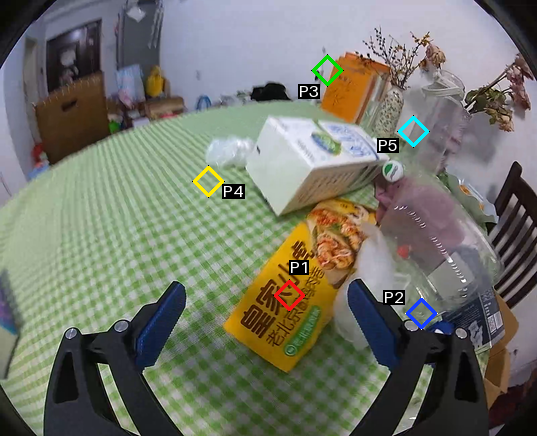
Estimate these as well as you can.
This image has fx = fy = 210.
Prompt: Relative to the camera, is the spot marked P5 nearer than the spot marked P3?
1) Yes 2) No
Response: 1) Yes

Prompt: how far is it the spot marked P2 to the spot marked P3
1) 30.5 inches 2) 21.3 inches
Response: 1) 30.5 inches

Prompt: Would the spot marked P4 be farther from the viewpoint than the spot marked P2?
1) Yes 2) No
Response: 1) Yes

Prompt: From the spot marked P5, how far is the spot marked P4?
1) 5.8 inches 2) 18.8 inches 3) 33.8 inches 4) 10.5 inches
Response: 2) 18.8 inches

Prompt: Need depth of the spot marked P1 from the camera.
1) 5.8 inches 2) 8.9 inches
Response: 1) 5.8 inches

